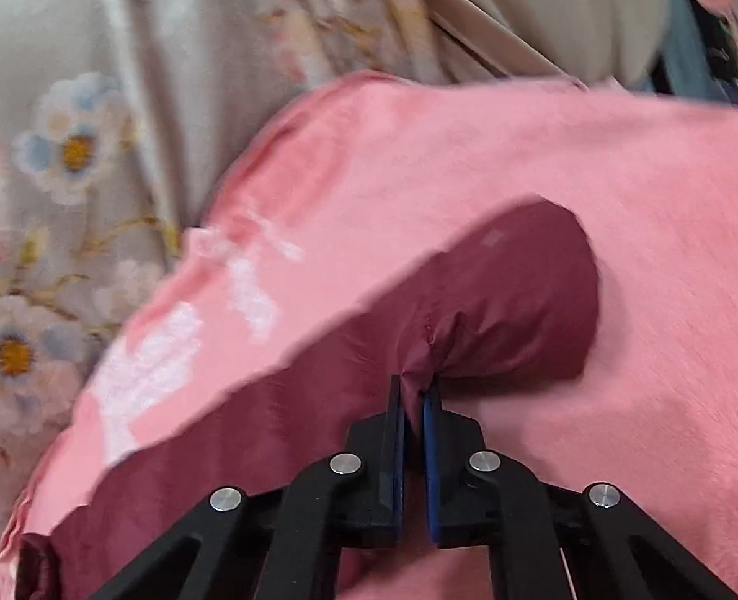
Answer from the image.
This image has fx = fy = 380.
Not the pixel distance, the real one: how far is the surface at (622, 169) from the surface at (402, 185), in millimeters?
157
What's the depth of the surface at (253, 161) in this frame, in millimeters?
452
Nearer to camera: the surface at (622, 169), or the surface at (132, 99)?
surface at (622, 169)
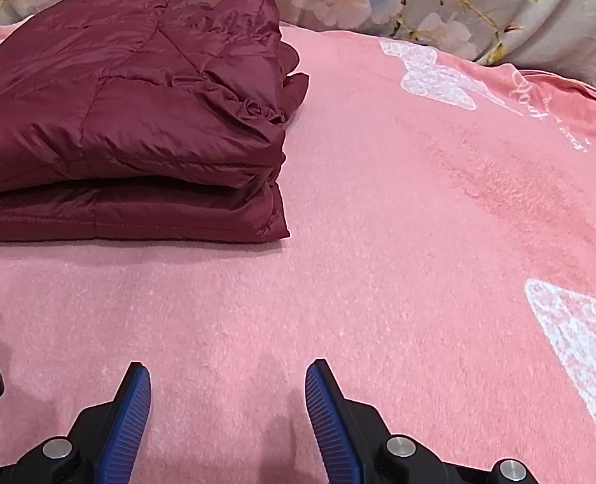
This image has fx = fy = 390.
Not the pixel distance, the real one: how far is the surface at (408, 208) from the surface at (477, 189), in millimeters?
82
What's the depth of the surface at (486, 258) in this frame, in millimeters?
215
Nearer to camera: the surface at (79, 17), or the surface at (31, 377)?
surface at (31, 377)
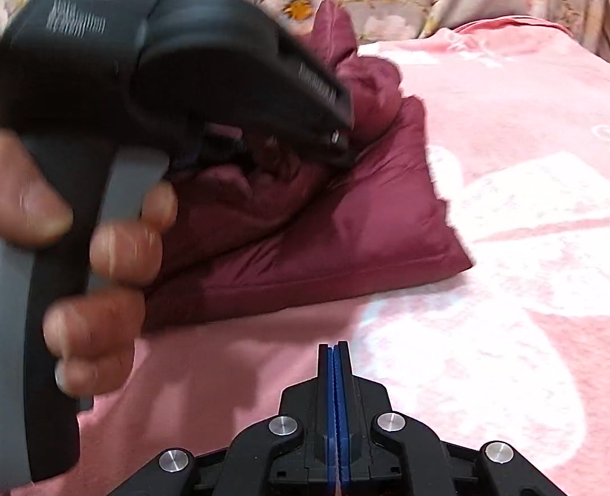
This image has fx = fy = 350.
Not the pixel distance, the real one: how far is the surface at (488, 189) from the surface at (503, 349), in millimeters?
137
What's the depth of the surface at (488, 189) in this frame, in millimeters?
226
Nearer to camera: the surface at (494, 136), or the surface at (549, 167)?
surface at (549, 167)
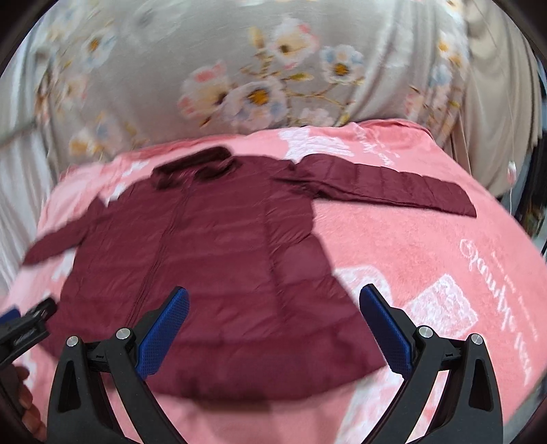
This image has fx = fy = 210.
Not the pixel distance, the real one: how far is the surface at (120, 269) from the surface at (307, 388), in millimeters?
331
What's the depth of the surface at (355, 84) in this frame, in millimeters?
577
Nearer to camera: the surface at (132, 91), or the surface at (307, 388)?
surface at (307, 388)
